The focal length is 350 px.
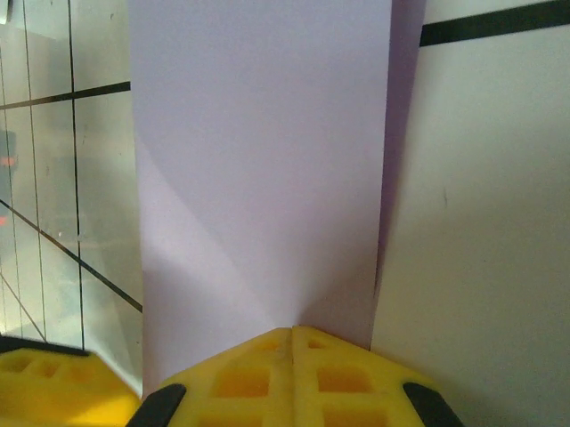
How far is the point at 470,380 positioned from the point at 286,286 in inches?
1.90

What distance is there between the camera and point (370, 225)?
0.08 m

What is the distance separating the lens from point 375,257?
0.255ft

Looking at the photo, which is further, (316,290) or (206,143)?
(206,143)

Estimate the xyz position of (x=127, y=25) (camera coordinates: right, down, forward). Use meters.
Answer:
(-0.067, -0.082, 0.148)

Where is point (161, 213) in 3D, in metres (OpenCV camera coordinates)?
(-0.048, -0.001, 0.138)

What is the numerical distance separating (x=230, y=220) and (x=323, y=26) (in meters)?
0.06

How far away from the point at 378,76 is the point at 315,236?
3.9 centimetres

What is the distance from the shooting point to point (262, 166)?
9.9 cm

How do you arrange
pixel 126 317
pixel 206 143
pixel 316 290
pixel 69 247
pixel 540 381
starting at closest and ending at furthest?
1. pixel 540 381
2. pixel 316 290
3. pixel 206 143
4. pixel 126 317
5. pixel 69 247

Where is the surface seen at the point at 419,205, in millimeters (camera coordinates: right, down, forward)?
(27, -2, 70)

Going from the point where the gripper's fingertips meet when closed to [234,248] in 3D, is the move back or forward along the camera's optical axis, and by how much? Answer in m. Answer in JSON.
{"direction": "forward", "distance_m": 0.018}

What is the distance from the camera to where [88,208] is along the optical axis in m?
0.20

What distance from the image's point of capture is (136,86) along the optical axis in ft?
0.46

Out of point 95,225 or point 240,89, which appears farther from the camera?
point 95,225

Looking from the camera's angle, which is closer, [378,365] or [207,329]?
[378,365]

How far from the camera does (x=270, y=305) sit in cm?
10.2

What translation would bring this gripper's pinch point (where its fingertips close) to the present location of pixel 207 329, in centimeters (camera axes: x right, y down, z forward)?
(-3.0, 0.6, 3.3)

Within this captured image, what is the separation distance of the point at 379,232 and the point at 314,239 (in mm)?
18

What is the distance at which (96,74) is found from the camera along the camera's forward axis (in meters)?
0.17

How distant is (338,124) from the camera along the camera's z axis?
0.08 metres

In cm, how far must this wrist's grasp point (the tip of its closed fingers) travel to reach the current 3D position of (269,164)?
5.0

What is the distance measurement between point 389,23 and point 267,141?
41 millimetres

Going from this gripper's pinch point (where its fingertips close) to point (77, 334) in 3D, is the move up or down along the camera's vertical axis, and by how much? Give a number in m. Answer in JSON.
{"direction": "down", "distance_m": 0.046}

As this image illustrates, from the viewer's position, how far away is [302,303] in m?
0.09

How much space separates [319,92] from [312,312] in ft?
0.18

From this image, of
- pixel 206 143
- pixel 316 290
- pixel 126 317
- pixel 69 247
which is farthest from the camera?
pixel 69 247
